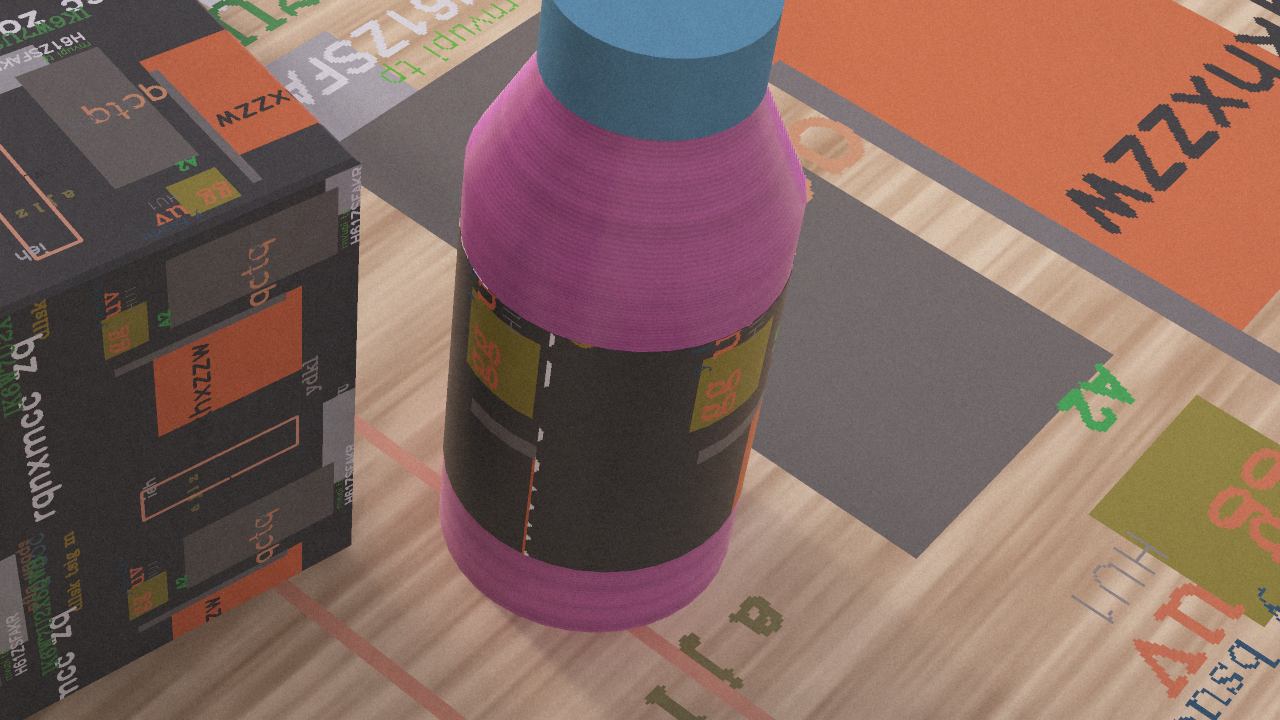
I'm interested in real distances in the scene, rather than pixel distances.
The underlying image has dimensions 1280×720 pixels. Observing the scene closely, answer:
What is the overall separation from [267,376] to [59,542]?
0.114ft

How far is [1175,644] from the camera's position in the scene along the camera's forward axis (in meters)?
0.340

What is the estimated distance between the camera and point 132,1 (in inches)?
11.56

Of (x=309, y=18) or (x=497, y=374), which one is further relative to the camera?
(x=309, y=18)

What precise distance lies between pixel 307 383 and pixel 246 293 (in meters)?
0.025

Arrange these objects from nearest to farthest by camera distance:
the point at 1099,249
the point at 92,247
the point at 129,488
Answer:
the point at 92,247, the point at 129,488, the point at 1099,249

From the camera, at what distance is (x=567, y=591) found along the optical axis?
0.322 metres

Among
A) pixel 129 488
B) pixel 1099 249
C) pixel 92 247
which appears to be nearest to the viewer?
pixel 92 247

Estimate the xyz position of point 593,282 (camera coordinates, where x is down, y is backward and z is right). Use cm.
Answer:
(-1.0, -27.7, -0.6)

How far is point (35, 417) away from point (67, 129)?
0.037 meters

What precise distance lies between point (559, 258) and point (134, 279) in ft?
0.173

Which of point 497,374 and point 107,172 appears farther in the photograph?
point 497,374

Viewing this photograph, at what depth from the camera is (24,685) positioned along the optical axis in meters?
0.302

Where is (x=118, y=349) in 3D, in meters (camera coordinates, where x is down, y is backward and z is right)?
(-0.001, -0.270, -0.065)

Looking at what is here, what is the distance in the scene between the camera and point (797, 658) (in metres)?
0.330

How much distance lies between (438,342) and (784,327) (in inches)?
2.37

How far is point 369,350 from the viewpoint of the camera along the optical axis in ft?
1.194

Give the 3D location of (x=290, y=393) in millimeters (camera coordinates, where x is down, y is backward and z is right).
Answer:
(5, -299, -48)

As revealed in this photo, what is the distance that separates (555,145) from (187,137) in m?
0.047

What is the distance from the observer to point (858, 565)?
1.129 ft

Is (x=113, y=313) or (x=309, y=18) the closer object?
(x=113, y=313)

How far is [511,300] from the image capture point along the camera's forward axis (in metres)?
0.286

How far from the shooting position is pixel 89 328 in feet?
0.866
